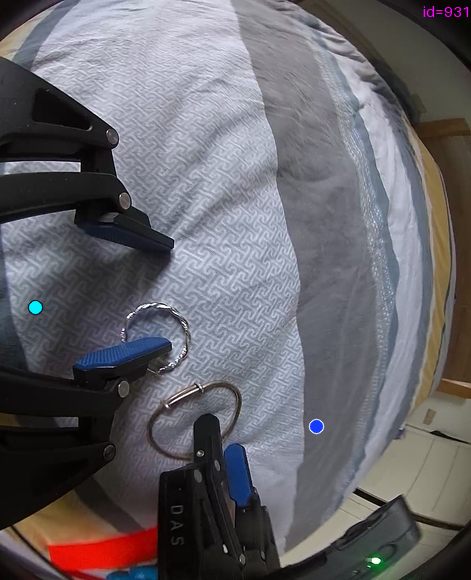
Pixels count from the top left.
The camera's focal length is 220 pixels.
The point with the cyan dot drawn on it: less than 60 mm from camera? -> no
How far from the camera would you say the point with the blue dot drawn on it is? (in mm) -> approximately 194 mm
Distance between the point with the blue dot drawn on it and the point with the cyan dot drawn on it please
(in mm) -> approximately 258 mm
